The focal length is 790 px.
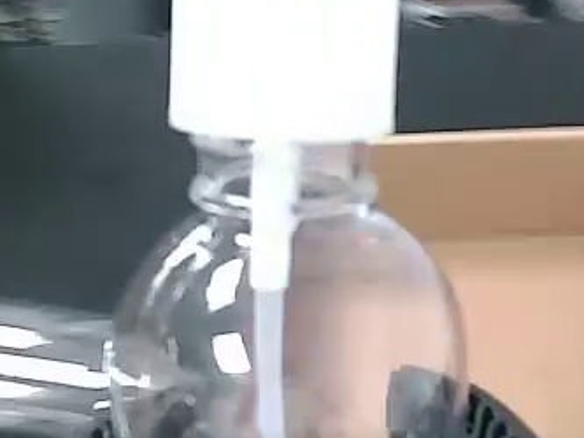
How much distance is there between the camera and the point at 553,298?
0.291m

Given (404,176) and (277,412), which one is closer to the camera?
(277,412)

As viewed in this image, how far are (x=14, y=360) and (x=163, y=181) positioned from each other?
9.8cm

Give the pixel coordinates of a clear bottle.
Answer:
(290, 314)

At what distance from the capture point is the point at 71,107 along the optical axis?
381 millimetres

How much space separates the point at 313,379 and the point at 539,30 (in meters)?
0.353

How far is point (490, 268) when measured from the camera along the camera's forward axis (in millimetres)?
304

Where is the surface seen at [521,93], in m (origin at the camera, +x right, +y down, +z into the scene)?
(0.109, -0.060, 0.370)

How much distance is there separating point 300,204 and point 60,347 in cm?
22.1

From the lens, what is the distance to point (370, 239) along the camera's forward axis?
3.80 inches

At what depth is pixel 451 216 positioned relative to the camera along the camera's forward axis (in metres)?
0.311

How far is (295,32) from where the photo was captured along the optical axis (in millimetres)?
85

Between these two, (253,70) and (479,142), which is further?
(479,142)

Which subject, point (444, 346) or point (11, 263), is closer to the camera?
point (444, 346)

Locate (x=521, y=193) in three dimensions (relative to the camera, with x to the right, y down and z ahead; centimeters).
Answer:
(9.0, -1.0, 30.3)

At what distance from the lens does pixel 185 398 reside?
9.4 cm

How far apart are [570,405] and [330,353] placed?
0.196 m

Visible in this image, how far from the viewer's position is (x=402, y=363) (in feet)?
0.313
